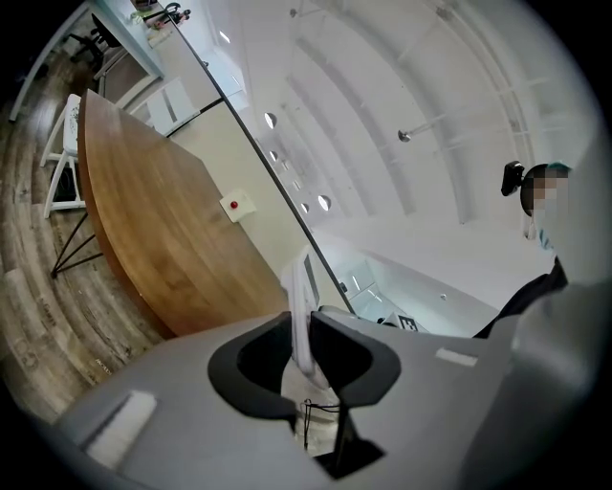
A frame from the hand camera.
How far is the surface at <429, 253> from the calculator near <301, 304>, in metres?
approx 2.929 metres
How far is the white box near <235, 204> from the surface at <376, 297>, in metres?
approx 4.454 metres
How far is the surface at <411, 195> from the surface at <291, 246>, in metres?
approx 3.348 metres
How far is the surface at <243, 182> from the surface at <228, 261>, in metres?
approx 0.434 metres
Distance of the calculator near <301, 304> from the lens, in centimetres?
Estimated at 10.4 centimetres.
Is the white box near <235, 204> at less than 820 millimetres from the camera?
yes
